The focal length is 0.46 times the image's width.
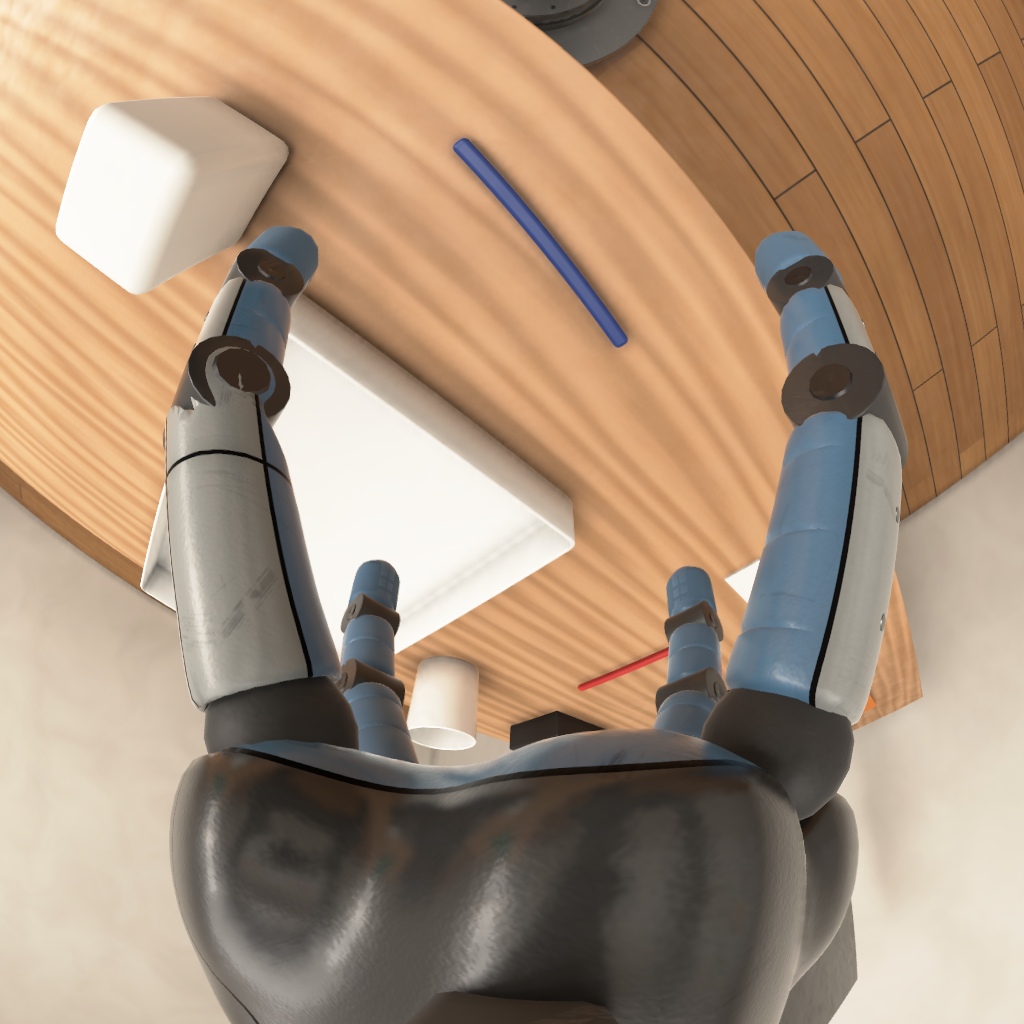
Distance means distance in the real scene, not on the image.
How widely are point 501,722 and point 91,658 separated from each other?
2.251 meters

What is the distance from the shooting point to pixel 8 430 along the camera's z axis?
37.7 centimetres

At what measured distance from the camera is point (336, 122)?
21.4 centimetres

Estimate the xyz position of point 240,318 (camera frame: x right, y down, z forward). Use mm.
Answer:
(-46, -33, 66)

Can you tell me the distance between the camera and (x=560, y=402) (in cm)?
36.0

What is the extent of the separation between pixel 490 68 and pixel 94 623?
2.745 m

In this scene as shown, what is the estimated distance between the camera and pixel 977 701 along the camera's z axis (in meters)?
0.877

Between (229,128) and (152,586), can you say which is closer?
(229,128)

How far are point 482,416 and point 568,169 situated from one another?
200 mm

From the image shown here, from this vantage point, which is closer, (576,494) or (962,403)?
(576,494)

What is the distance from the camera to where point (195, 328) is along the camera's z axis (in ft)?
1.026

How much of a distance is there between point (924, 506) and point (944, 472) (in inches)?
6.64

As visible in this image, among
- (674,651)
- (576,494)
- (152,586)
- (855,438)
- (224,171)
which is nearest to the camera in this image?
(855,438)

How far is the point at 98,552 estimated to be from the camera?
5.895 feet

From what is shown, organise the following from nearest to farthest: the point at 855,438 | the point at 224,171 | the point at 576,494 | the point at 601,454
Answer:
the point at 855,438 → the point at 224,171 → the point at 601,454 → the point at 576,494

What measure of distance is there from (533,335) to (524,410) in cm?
6.5

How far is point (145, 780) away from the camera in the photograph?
1.525m

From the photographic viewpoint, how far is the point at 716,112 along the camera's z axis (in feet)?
2.165

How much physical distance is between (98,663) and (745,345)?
2.748 metres

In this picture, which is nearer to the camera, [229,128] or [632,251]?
[229,128]

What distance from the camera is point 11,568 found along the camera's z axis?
1.427m

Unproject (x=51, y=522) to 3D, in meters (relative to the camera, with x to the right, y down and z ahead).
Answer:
(-2.450, 0.056, 1.665)

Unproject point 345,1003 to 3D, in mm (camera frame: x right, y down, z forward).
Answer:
(-14, 40, 22)
